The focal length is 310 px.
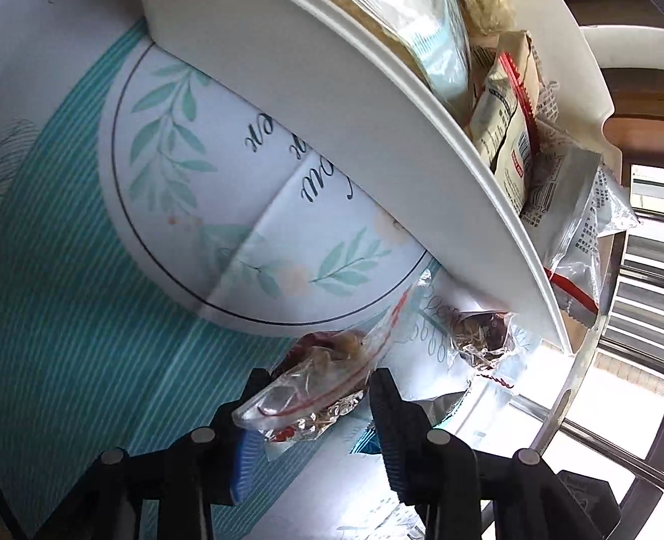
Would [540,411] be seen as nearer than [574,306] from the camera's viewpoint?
No

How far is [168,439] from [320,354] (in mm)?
86

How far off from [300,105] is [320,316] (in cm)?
9.1

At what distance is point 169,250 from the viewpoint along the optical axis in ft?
0.35

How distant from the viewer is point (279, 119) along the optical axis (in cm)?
10.6

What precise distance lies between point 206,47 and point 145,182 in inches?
2.15

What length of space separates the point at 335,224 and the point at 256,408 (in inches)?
3.32

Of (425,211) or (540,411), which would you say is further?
(540,411)

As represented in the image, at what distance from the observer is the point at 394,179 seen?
3.92 inches

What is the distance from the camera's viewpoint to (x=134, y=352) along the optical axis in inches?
4.11

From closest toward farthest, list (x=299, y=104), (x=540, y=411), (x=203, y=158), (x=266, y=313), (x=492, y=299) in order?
(x=299, y=104)
(x=203, y=158)
(x=266, y=313)
(x=492, y=299)
(x=540, y=411)

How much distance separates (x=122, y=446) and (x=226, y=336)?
78 mm

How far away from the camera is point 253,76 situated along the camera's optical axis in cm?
8.0

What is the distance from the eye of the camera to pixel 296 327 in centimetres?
13.7

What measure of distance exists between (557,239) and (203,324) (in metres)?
0.15

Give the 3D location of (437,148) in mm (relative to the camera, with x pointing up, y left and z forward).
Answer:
(29, -25, 66)

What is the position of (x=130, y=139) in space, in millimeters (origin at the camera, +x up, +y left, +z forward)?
(52, 75, 93)

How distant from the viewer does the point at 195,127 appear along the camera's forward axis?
0.340 feet

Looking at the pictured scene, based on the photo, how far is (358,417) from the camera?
16.3 cm

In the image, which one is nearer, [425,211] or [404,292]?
[425,211]

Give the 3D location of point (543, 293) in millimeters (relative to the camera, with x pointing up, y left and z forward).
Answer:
(-6, -76, 93)

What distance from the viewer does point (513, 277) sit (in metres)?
0.10

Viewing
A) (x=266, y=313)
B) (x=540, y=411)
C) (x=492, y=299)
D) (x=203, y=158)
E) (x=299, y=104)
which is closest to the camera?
(x=299, y=104)
